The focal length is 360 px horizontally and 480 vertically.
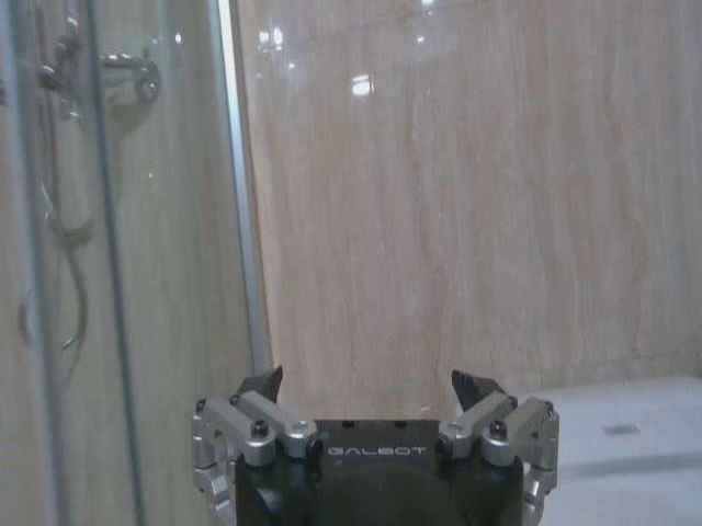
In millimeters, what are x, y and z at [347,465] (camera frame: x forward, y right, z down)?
(122, -3, 50)

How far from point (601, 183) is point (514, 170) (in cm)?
16.6

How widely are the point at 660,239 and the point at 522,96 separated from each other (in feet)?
1.098

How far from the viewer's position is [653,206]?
684 mm

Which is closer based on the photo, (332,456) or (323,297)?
(332,456)

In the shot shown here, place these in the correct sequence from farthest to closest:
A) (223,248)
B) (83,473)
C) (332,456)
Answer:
1. (223,248)
2. (83,473)
3. (332,456)

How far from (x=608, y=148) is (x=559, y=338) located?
0.294 meters

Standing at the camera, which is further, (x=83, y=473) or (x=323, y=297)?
(x=323, y=297)

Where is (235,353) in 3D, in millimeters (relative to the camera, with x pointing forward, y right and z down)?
(672, -227, 116)

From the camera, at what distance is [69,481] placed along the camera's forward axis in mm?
337

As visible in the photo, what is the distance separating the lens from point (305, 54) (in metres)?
0.747

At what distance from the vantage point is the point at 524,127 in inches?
27.73

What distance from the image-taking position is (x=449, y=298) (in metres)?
0.721

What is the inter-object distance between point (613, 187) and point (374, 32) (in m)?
0.528

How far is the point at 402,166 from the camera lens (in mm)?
727

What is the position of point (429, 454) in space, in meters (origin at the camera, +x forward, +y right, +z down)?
(0.125, 0.026, 0.048)

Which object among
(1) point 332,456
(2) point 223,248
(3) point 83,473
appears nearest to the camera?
(1) point 332,456

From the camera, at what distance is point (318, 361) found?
0.740 meters

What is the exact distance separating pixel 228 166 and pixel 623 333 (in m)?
0.818

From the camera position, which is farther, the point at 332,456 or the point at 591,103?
the point at 591,103

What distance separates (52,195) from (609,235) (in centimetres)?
86.6

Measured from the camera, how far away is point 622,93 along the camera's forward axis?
0.687m

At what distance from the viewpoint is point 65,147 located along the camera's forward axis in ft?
1.191
